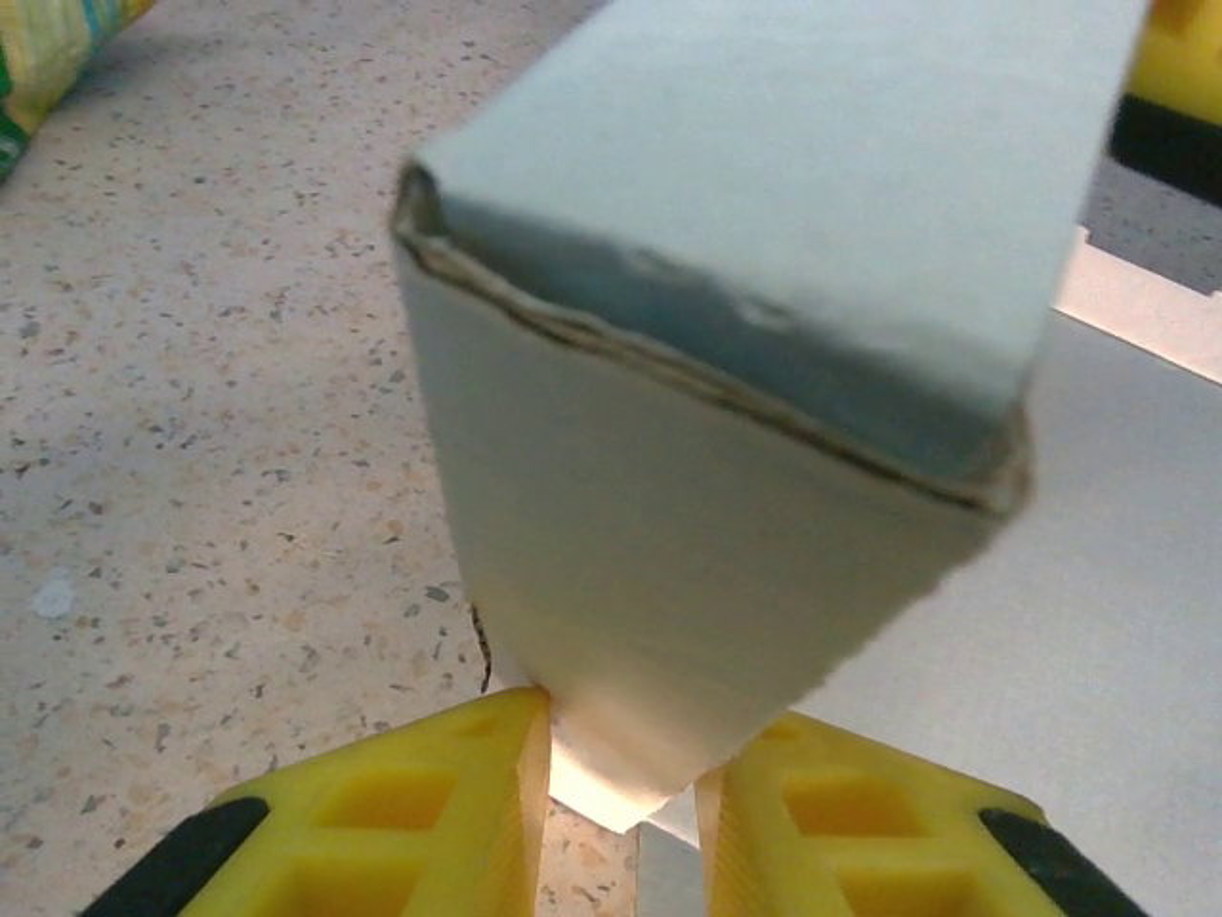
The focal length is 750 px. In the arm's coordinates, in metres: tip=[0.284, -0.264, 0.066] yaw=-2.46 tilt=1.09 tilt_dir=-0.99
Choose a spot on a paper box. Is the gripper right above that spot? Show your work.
Paper box: pixel (726, 478)
Spot straight below the gripper: (621, 730)
Error right in the image ~ -0.004 m
Error up in the image ~ 0.000 m
Image right, in the arm's axes = (cos(yaw), sin(yaw)) = (cos(-2.46), sin(-2.46)) = (-0.777, -0.630)
Image up, in the arm's axes = (-sin(yaw), cos(yaw)) = (0.630, -0.777)
Move = error right * image right + error up * image up = -0.004 * (-0.777, -0.630) + 0.000 * (0.630, -0.777) = (0.003, 0.003) m
New position = tip + move = (0.284, -0.264) + (0.003, 0.003) = (0.287, -0.261) m
Distance to move = sqrt(0.003**2 + 0.003**2) = 0.004 m
Lined up (within 0.02 m)? 0.004 < 0.02, so yes
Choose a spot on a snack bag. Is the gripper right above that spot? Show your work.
Snack bag: pixel (42, 48)
Spot straight below the gripper: (621, 730)
Error right in the image ~ -0.143 m
Error up in the image ~ 0.162 m
Image right, in the arm's axes = (cos(yaw), sin(yaw)) = (cos(-2.46), sin(-2.46)) = (-0.777, -0.630)
Image up, in the arm's axes = (-sin(yaw), cos(yaw)) = (0.630, -0.777)
Move = error right * image right + error up * image up = -0.143 * (-0.777, -0.630) + 0.162 * (0.630, -0.777) = (0.213, -0.036) m
New position = tip + move = (0.284, -0.264) + (0.213, -0.036) = (0.497, -0.300) m
Distance to move = sqrt(0.213**2 + (-0.036)**2) = 0.216 m
Lined up (within 0.02 m)? 0.216 >= 0.02, so no
